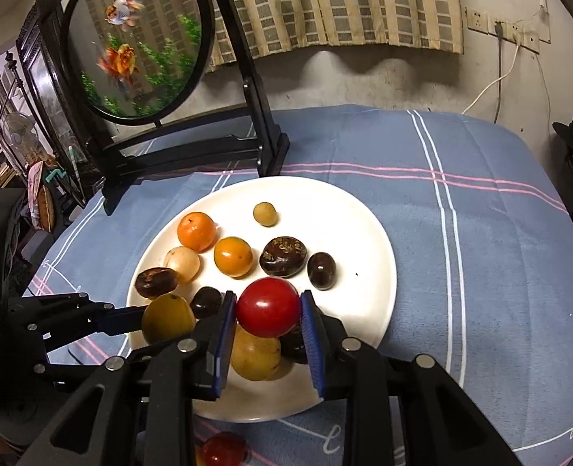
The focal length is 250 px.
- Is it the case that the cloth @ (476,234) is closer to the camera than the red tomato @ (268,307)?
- No.
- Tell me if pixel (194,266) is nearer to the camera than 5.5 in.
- No.
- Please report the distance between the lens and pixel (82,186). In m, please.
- Looks like 1.264 m.
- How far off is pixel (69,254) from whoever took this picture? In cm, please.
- Close to 33.5 cm.
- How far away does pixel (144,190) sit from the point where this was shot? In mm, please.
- Around 407 mm.
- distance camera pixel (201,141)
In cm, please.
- 34.7 cm, roughly.
